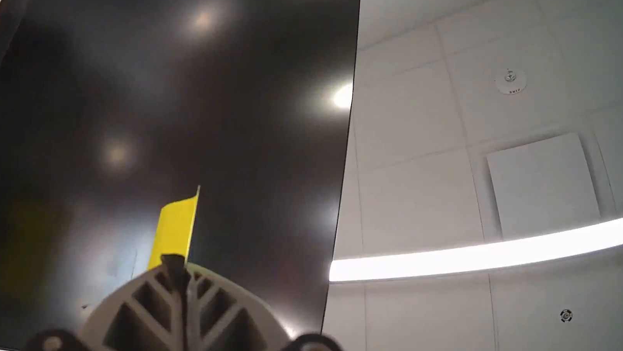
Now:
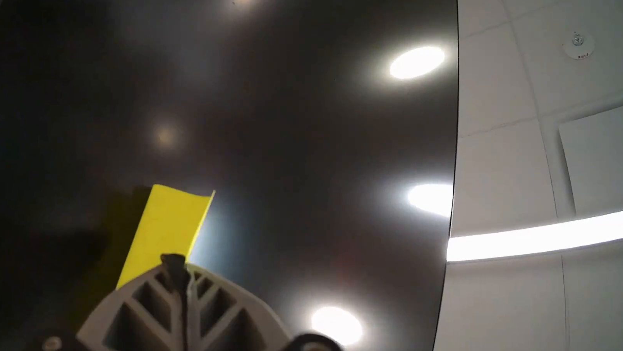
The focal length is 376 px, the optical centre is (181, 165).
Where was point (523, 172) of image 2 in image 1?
[450, 197]
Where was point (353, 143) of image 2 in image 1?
[246, 164]
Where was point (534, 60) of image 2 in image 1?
[465, 94]
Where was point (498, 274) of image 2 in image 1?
[426, 291]
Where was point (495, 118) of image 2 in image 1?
[425, 147]
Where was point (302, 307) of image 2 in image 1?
hidden
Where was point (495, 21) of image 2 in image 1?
[430, 58]
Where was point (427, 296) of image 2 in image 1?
[310, 284]
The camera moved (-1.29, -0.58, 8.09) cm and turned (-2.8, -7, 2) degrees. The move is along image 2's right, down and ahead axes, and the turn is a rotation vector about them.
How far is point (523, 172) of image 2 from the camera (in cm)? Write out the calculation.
Same point in image 1: (450, 197)
Lens distortion: too large to triangulate
Depth ≈ 151.1 cm
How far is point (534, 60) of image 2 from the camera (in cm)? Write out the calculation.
Same point in image 1: (465, 94)
Lens distortion: too large to triangulate
Depth ≈ 159.7 cm
